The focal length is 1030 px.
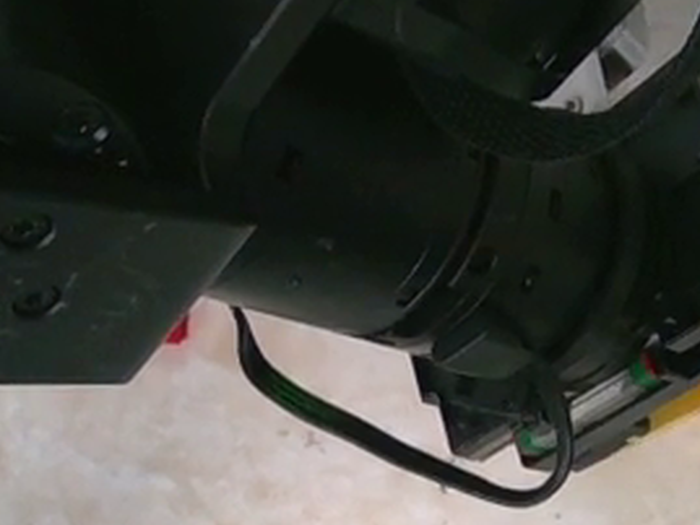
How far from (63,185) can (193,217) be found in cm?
1.8

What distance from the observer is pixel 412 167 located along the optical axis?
170 millimetres

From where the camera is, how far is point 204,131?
13.5 centimetres

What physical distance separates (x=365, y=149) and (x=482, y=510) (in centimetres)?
21.3

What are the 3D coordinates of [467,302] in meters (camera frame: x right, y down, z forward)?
(0.022, 0.008, 0.191)

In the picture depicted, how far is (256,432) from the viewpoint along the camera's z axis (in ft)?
1.341

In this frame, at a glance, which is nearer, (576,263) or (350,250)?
(350,250)

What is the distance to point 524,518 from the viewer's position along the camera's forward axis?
335 mm

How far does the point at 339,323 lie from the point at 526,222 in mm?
39

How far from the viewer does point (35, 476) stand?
48.0 cm

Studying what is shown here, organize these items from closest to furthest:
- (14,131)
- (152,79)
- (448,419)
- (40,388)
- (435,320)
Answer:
1. (14,131)
2. (152,79)
3. (435,320)
4. (448,419)
5. (40,388)

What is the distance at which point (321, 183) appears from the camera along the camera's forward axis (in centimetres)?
16.0

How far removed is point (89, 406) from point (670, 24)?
0.293 metres

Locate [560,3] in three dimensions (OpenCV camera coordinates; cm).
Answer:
(2.9, -3.5, 14.6)

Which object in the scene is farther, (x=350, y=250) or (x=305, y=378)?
(x=305, y=378)

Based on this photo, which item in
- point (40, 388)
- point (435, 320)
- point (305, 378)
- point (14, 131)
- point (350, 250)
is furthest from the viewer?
point (40, 388)

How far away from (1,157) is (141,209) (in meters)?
0.017

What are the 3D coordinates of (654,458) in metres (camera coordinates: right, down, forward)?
(0.096, 0.062, 0.315)

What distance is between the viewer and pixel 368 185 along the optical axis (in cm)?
16.5

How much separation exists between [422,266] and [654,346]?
0.070 m

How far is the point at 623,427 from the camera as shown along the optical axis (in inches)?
9.41

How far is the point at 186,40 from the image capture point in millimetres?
138

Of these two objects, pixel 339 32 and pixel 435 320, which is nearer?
pixel 339 32
